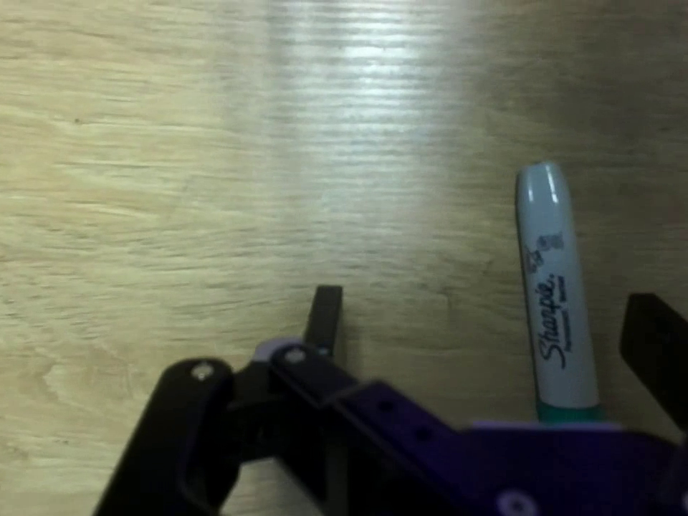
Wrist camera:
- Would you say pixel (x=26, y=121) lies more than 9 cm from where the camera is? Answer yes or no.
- yes
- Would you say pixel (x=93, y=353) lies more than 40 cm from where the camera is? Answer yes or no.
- no
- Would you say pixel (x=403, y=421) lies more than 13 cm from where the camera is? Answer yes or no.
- no
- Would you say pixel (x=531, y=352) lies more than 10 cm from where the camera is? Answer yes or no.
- yes
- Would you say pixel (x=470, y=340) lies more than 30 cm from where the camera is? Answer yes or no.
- no
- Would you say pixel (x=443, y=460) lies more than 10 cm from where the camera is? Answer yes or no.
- no
